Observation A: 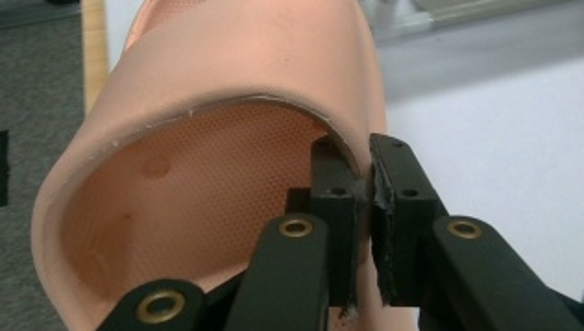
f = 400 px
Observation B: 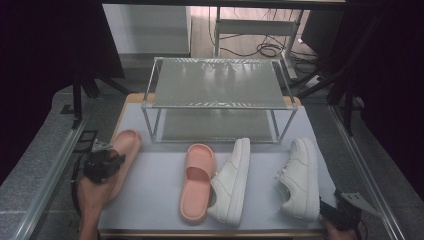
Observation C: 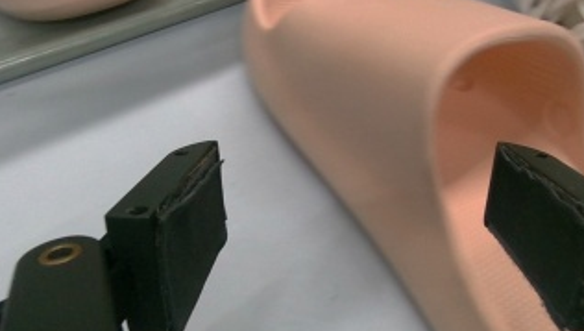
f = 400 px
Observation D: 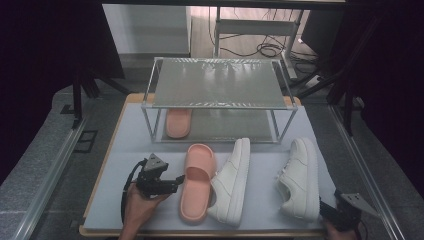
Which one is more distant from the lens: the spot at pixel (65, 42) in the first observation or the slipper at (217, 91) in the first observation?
spot at pixel (65, 42) in the first observation
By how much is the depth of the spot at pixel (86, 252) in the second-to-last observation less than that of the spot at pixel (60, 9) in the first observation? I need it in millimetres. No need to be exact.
1106
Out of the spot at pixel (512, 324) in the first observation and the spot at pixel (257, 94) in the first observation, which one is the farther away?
spot at pixel (257, 94) in the first observation
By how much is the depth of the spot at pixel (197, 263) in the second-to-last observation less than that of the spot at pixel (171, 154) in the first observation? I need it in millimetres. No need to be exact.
53
